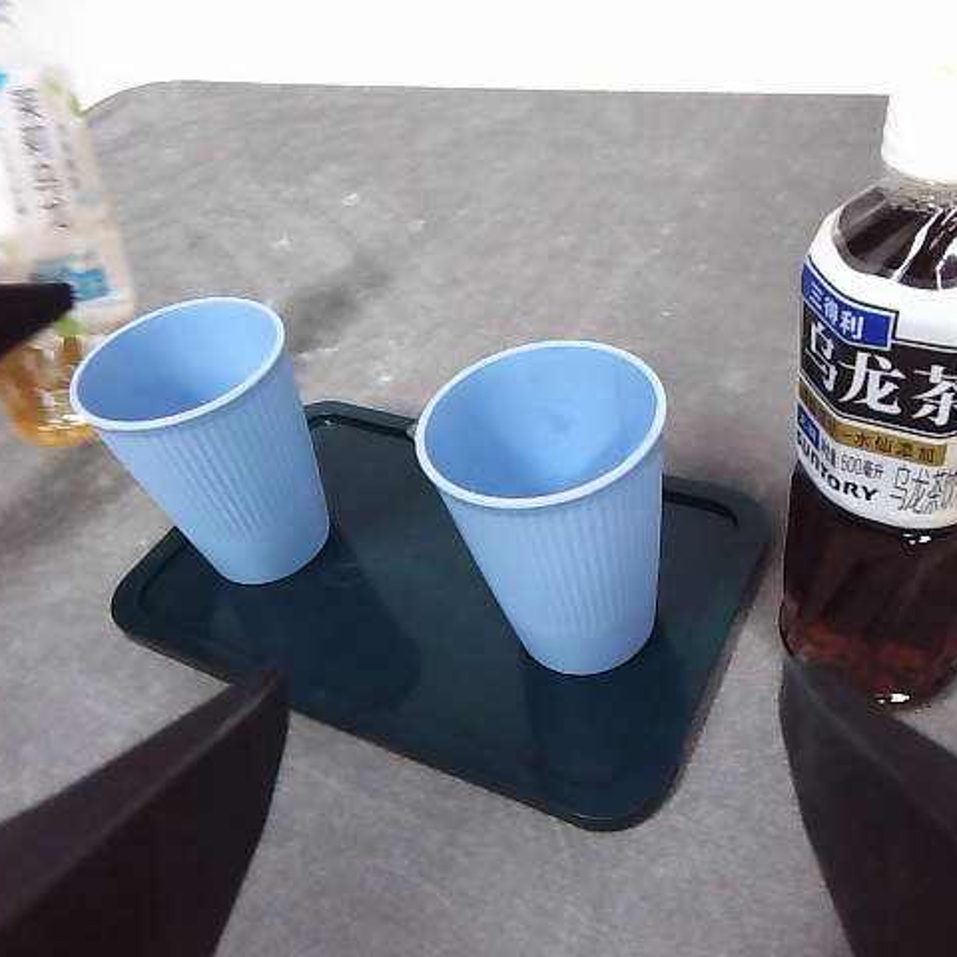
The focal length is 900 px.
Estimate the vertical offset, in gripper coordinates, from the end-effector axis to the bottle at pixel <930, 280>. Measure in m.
Move 0.039 meters up.
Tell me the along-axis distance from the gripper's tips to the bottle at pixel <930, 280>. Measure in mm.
103 millimeters more.
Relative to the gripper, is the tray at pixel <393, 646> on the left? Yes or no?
Yes
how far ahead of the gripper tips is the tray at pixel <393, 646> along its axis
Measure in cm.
Roughly 21.5 centimeters ahead of the tips.
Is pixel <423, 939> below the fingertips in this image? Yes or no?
Yes.
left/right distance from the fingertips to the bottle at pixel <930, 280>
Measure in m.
Around 0.089 meters right.
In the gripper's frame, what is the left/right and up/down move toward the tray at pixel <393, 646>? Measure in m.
Go 0.058 meters left and 0.128 meters down.
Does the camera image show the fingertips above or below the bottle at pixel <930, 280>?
In the camera image, the fingertips are below the bottle at pixel <930, 280>.
